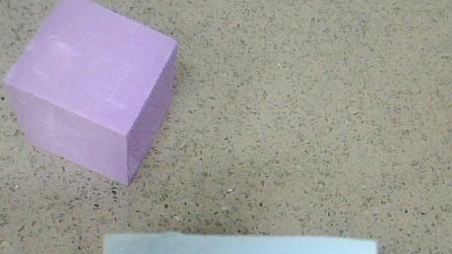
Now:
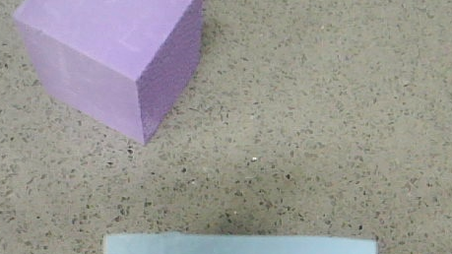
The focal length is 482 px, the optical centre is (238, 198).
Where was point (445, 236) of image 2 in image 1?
[400, 247]
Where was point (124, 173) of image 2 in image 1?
[111, 214]
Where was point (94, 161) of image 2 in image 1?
[81, 205]
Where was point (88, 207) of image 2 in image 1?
[79, 248]
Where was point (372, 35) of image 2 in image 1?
[323, 70]
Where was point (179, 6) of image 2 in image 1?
[158, 63]
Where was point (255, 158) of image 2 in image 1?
[230, 190]
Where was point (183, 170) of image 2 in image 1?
[166, 206]
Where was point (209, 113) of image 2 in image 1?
[184, 151]
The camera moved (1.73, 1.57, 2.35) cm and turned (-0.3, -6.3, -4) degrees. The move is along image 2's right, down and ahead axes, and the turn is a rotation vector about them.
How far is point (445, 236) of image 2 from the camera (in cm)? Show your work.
In image 1: (400, 247)
Lens distortion: small
Without the rotation = (400, 247) rotated by (0.3, 6.3, 4) degrees = (457, 260)
Disparity in y = 260 - 236 = 24 px
Pixels from centre = 260 - 198 = 62 px
Depth = (focal length · move down - pixels from centre · move ahead) / disparity = (482 · 1.57 - 62 · 2.35) / 24 = (756.74 - 145.7) / 24 = 611.04 / 24 = 25.5 cm
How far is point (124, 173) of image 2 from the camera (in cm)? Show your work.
In image 1: (111, 214)
Lens distortion: small
Without the rotation = (111, 214) rotated by (0.3, 6.3, 4) degrees = (166, 204)
Disparity in x = 166 - 124 = 42 px
Pixels from centre = 166 - 238 = -72 px
Depth = (focal length · move right - pixels from centre · move ahead) / disparity = (482 · 1.73 - (-72) · 2.35) / 42 = (833.86 - (-169.2)) / 42 = 1003.06 / 42 = 23.9 cm
